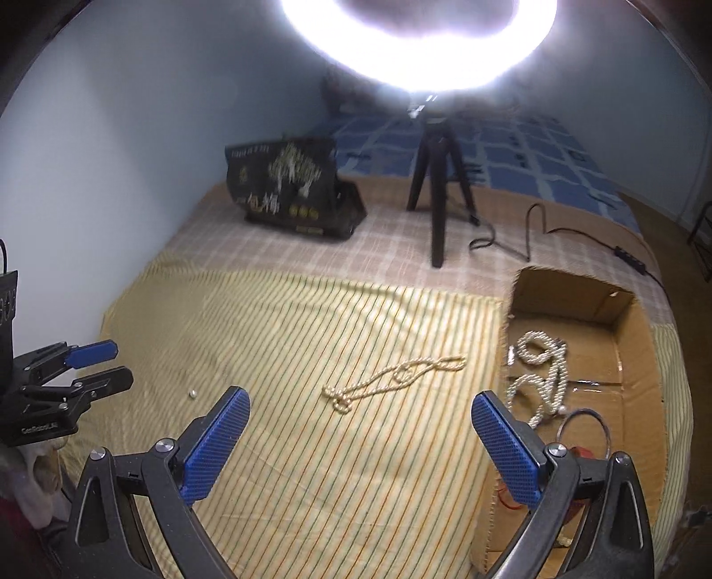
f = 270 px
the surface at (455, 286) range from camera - 303 mm
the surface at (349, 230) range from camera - 383 mm
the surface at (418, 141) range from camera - 620 mm
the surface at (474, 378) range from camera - 234 mm
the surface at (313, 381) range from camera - 259 mm
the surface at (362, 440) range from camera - 219 mm
